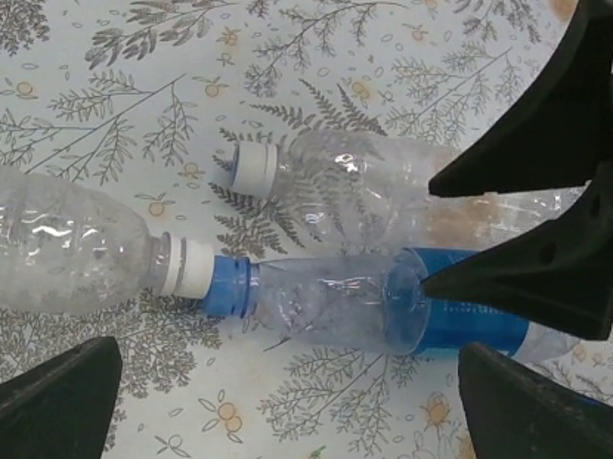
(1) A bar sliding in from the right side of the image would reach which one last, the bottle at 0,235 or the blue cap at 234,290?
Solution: the bottle
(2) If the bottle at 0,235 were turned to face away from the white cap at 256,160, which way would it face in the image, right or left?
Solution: left
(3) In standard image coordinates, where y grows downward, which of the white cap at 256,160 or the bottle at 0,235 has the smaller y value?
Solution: the white cap
